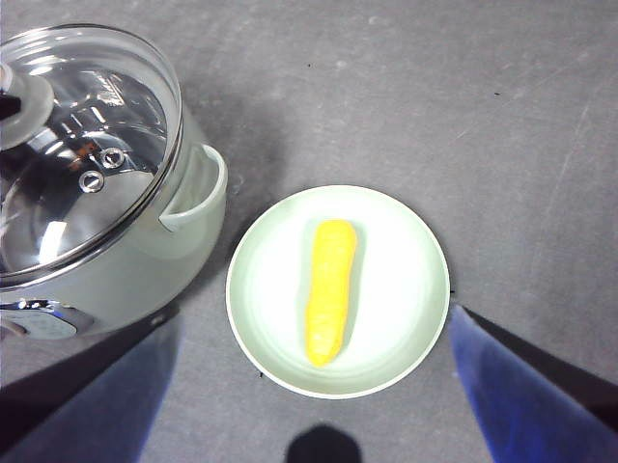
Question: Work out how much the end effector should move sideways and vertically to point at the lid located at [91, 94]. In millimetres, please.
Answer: left by 214 and up by 43

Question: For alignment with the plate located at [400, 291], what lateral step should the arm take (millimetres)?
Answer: right by 77

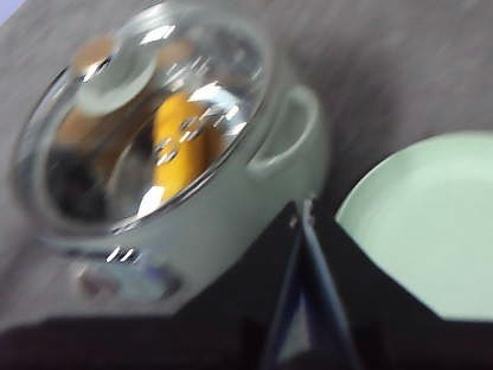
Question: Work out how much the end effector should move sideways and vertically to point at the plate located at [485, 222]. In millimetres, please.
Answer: right by 135 and down by 147

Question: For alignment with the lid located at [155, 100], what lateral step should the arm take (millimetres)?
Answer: left by 146

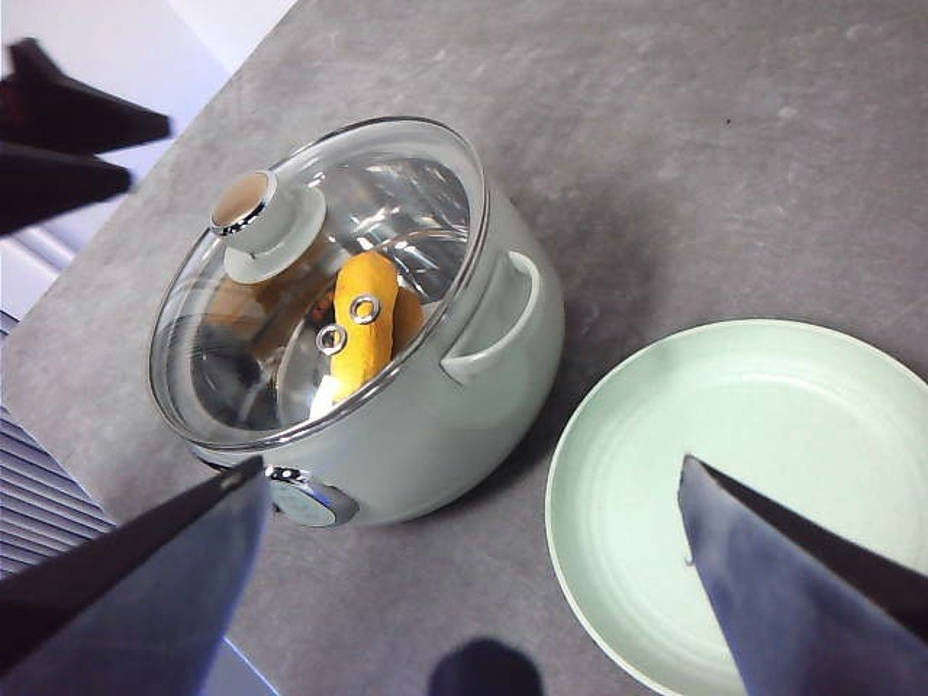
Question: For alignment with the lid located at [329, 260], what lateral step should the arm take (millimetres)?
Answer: left by 108

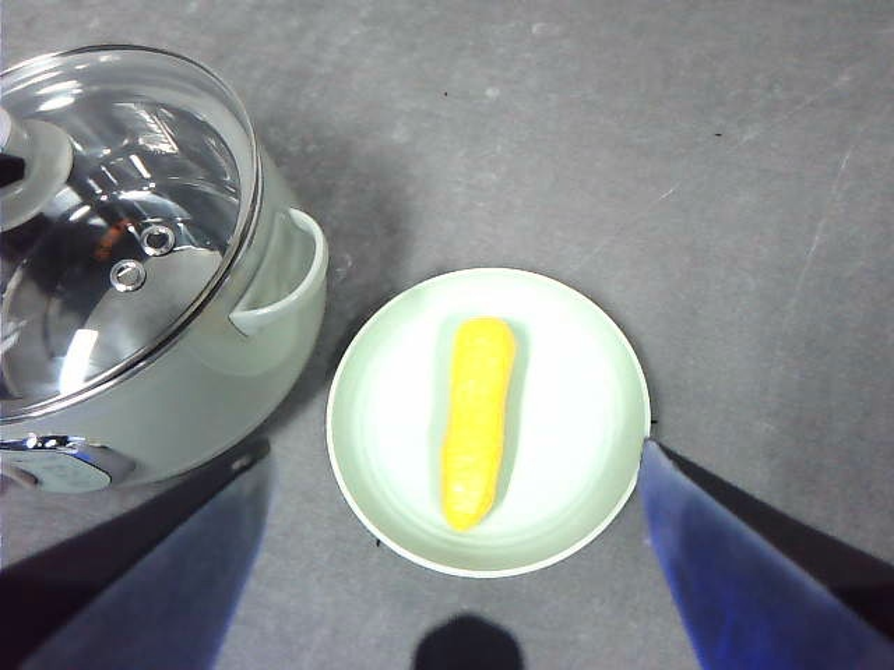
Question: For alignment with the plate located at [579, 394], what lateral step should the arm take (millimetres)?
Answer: right by 79

